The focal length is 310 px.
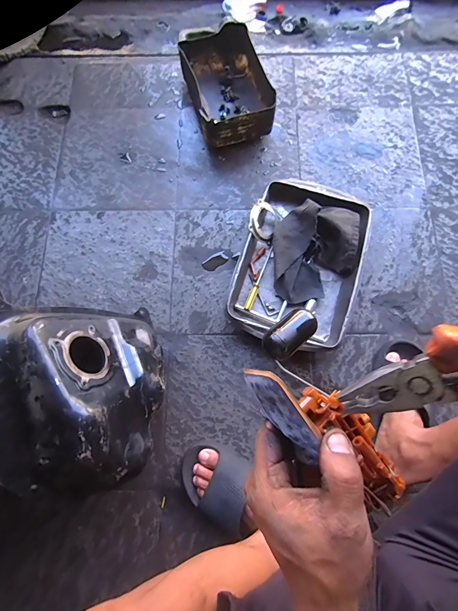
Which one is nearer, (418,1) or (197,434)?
(197,434)

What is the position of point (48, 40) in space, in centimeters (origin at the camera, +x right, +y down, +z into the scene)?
(-53.2, -78.0, 91.5)

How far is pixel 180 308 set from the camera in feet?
2.20

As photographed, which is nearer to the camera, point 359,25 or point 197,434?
point 197,434

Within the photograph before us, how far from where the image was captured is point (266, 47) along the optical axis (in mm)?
900

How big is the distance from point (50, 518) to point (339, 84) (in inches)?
45.75

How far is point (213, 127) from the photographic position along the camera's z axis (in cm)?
70.3

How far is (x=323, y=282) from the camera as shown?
0.69 metres

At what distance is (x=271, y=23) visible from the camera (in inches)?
37.26

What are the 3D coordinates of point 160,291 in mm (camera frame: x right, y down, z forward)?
(-151, -32, 681)

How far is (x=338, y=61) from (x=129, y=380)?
0.96 meters

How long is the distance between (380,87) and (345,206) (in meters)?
0.41

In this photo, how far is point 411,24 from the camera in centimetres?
92.0

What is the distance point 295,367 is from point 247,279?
214 mm

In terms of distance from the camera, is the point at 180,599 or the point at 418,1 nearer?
the point at 180,599

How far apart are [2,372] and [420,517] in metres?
0.55

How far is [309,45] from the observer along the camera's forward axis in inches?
35.30

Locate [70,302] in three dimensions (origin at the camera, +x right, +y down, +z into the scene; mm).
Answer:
(-345, -6, 675)

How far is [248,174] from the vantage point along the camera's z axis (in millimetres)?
750

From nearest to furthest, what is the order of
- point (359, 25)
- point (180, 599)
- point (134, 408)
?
point (180, 599)
point (134, 408)
point (359, 25)

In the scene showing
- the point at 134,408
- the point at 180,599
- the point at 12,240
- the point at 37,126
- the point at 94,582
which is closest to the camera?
the point at 180,599

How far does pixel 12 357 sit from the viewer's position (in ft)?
1.27

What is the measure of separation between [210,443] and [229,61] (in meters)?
0.94
